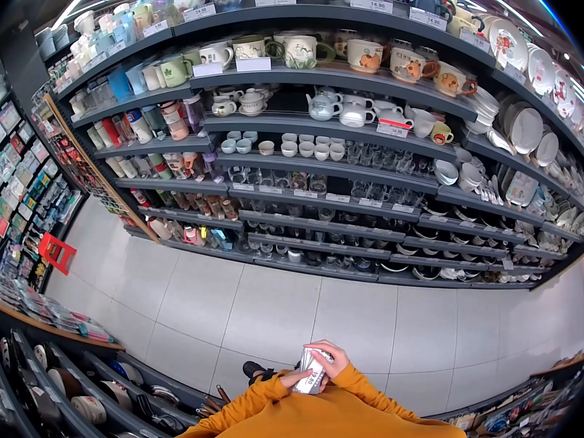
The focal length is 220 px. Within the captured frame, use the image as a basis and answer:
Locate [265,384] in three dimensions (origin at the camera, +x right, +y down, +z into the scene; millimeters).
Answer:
(-52, 365, 394)

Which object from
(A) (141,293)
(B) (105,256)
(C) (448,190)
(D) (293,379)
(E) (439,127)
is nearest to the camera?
(D) (293,379)

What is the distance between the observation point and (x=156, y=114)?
80.7cm

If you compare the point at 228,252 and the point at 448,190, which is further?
the point at 228,252

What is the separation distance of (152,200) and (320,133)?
1157 millimetres

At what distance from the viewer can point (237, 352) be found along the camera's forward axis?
4.279 ft

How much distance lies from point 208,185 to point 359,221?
30.03 inches

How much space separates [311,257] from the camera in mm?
1429

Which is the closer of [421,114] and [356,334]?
[421,114]

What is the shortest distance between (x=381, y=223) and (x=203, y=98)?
1.015 metres

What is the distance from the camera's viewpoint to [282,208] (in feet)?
3.791

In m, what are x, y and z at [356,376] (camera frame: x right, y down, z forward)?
(0.147, 0.342, 0.387)

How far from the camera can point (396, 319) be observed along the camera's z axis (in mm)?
1398

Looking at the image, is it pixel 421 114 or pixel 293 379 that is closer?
pixel 293 379

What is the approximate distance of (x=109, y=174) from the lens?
106.8cm

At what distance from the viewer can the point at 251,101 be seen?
64.1 cm

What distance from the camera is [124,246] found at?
1.795 meters

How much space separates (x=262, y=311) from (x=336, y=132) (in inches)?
49.56

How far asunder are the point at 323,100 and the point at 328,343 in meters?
0.656

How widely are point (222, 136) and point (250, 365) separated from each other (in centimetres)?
137.8

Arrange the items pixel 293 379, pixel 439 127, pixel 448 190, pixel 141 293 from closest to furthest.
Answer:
pixel 293 379 < pixel 439 127 < pixel 448 190 < pixel 141 293

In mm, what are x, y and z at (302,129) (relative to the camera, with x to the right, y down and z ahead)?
(44, -344, 819)

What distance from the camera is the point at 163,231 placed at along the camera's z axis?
5.215 feet
